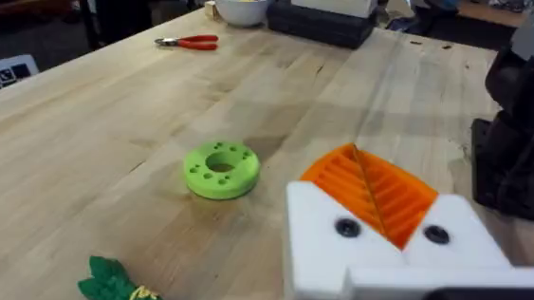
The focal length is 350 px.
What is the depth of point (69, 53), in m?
2.827
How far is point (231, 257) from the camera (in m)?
0.330
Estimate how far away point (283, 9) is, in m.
0.814
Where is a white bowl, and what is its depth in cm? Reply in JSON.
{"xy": [242, 13], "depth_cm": 82.0}
